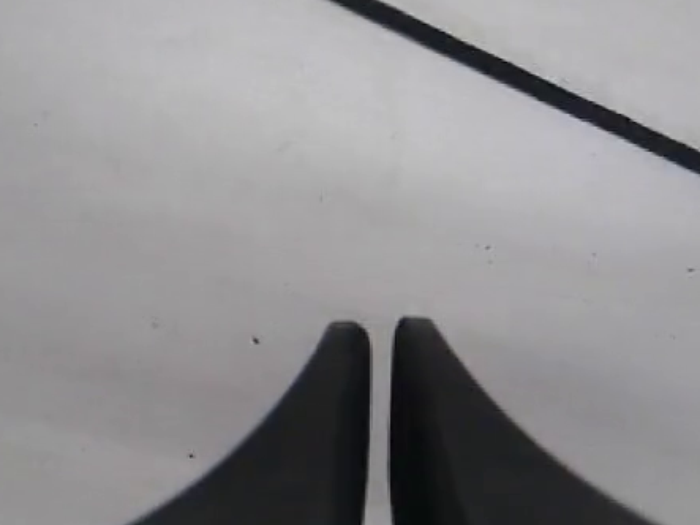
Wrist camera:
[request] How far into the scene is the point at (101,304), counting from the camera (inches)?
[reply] About 10.3 inches.
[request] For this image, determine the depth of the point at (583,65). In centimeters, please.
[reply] About 25.3 centimeters.
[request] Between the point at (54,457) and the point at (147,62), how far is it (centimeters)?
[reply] About 13.5 centimeters.
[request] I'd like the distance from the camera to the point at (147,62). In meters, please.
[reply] About 0.251 meters.
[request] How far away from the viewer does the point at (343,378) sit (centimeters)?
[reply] About 9.6 centimeters.
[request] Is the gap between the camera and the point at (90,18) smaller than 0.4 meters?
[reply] Yes.
